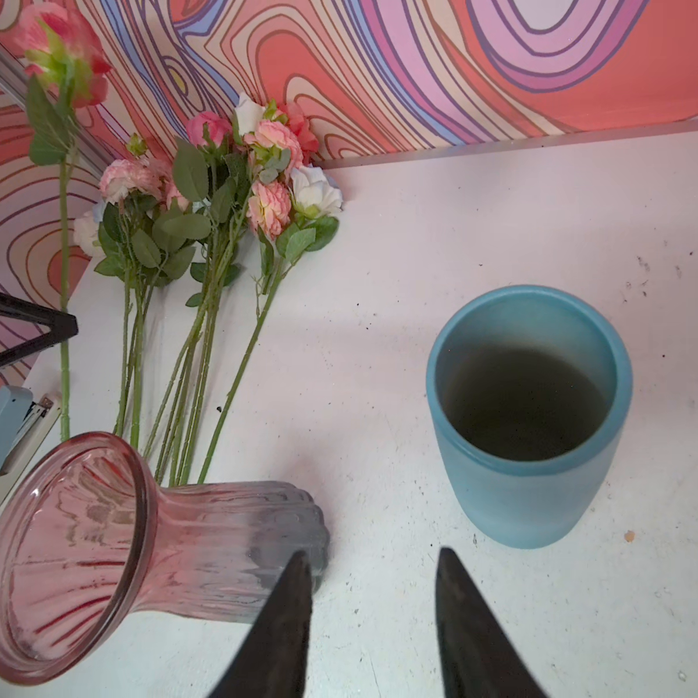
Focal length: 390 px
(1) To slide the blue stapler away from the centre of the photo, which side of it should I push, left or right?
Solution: Right
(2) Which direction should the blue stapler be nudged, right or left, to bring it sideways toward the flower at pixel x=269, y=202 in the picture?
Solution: Right
